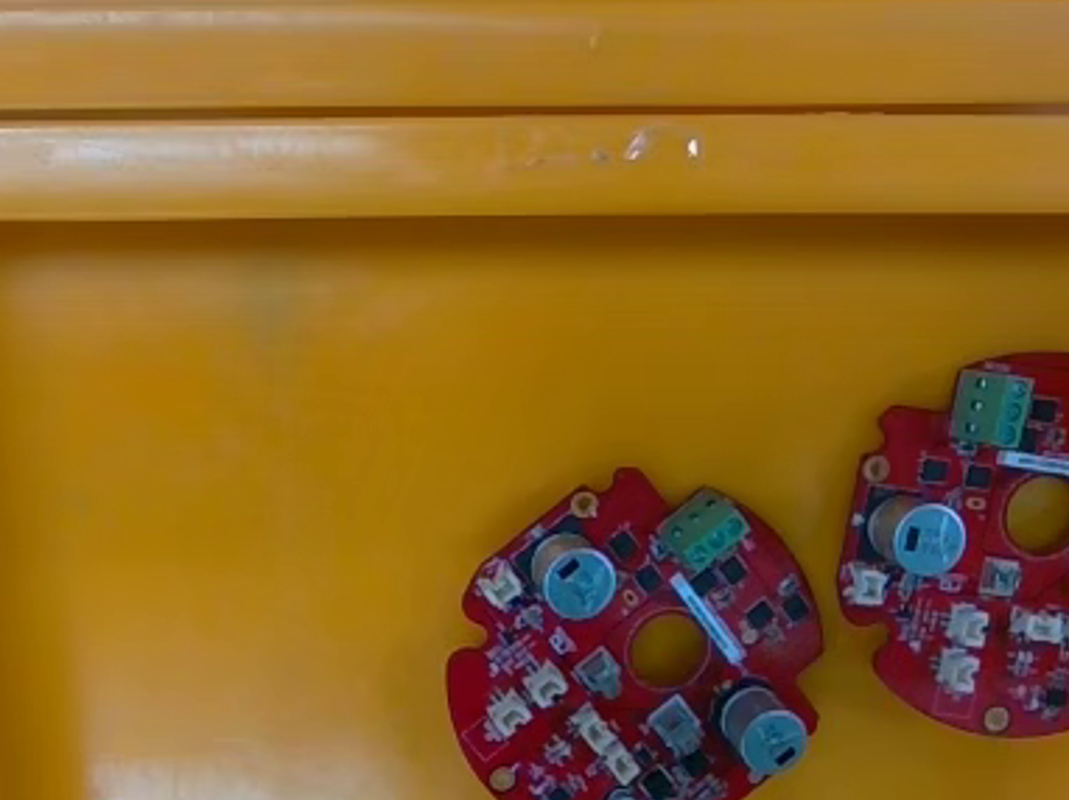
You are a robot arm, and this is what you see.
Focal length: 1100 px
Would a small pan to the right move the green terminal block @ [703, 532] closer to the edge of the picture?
No.
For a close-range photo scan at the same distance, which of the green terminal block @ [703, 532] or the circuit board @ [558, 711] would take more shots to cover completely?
The circuit board.
